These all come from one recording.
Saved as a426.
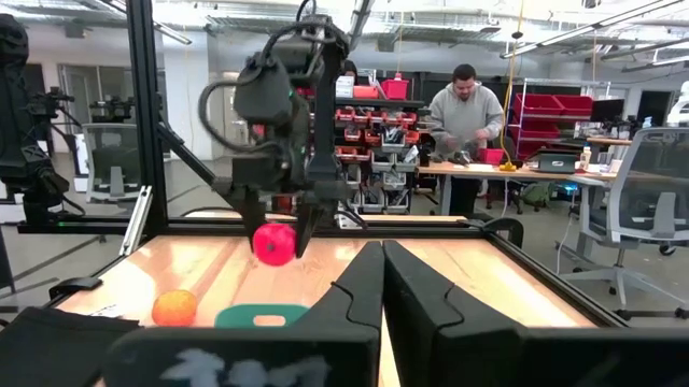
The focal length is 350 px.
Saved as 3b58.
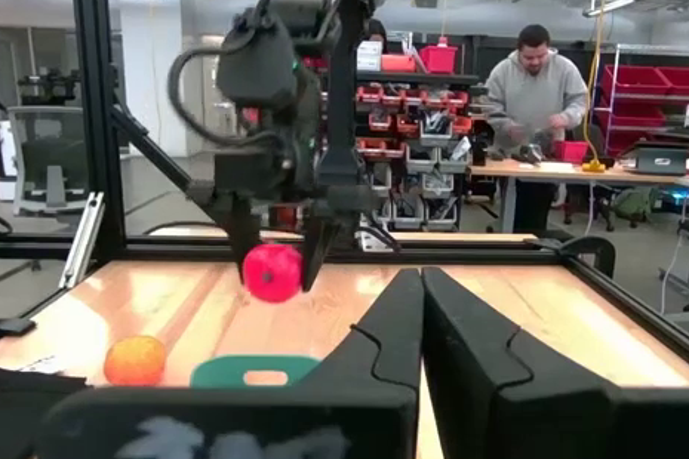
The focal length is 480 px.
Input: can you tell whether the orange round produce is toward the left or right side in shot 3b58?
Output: left
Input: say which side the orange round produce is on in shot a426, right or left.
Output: left
